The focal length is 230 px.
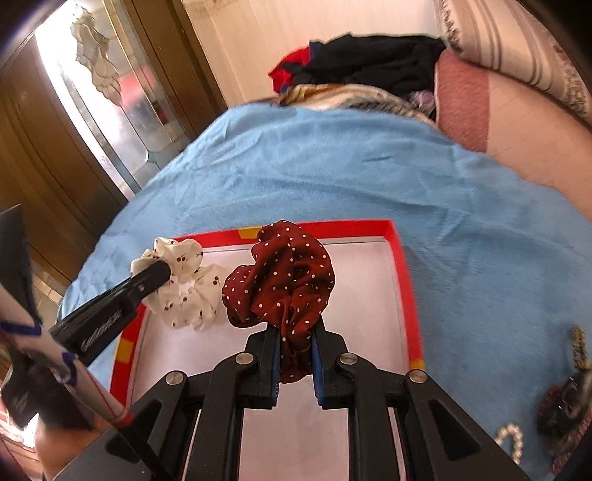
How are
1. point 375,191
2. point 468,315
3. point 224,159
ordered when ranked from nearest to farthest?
point 468,315, point 375,191, point 224,159

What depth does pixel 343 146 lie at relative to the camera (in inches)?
12.67

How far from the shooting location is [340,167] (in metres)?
0.296

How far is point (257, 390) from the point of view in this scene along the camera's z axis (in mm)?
67

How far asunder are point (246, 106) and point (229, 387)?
0.566 meters

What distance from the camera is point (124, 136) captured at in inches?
22.34

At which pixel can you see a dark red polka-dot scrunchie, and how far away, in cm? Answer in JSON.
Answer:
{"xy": [285, 273], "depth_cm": 11.4}

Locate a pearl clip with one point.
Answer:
(512, 440)

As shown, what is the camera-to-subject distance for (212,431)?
4.4cm

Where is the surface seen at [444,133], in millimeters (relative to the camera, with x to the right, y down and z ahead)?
(301, -241, 325)

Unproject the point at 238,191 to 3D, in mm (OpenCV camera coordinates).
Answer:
(-79, -95, 320)

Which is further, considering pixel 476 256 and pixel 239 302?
pixel 476 256

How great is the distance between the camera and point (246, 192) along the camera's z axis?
1.024ft

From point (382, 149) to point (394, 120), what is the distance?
9.7 centimetres

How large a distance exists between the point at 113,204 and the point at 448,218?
0.931 m

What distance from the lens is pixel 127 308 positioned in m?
0.099

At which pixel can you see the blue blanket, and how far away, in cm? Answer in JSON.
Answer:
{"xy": [369, 166], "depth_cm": 28.6}

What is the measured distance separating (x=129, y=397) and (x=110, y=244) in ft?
1.027

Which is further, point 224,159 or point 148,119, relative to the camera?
point 148,119

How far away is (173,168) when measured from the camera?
44.8cm
